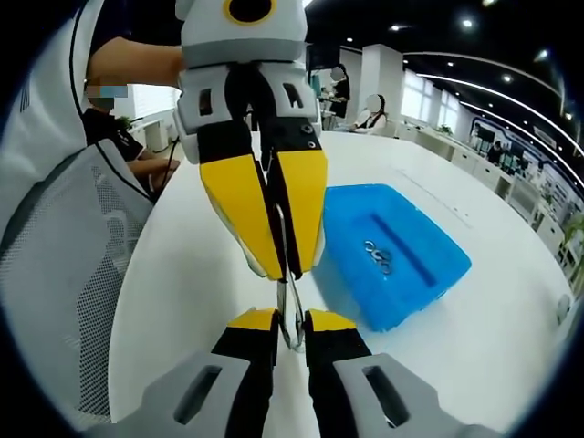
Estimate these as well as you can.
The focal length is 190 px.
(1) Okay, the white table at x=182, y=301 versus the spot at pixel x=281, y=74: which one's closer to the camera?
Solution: That would be the spot at pixel x=281, y=74.
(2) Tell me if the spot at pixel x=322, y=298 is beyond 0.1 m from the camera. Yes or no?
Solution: Yes
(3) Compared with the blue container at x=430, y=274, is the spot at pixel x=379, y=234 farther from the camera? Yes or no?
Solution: Yes
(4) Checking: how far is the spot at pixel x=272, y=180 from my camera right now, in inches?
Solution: Roughly 3.2 in from the viewpoint.
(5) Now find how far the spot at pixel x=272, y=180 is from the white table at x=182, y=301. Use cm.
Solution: Around 14.9 cm.
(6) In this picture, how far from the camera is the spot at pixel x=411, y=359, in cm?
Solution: 11.2 cm from the camera.
